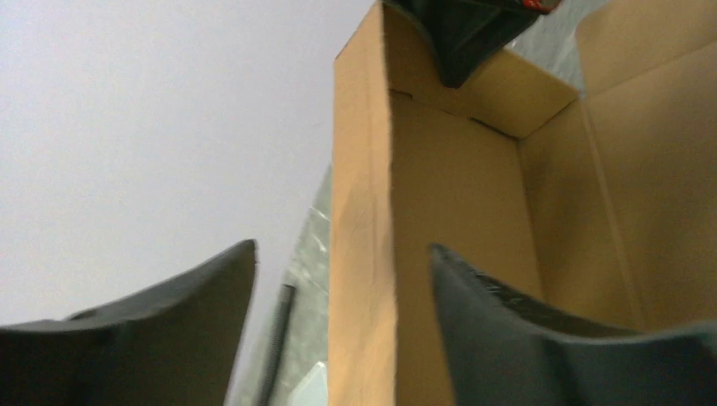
**Question:** would 280 millimeters of forward travel leave the gripper short of the box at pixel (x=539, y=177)
**Answer:** no

**Question:** so is the box left of the tool tip or what
**Answer:** no

